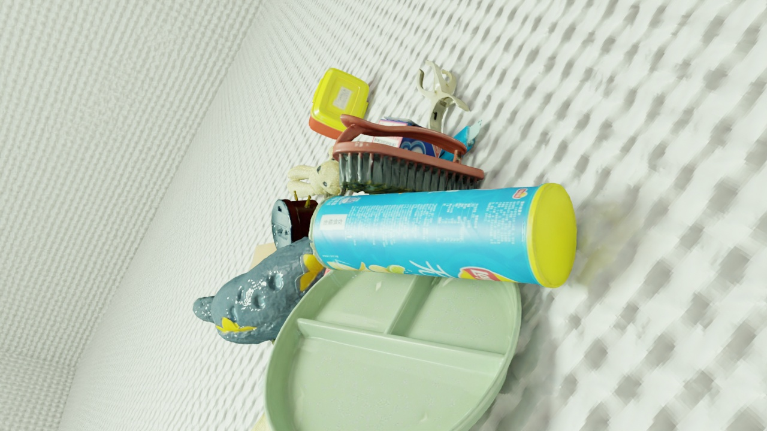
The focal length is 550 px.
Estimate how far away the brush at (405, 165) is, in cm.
50.7
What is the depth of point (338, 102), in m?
0.812
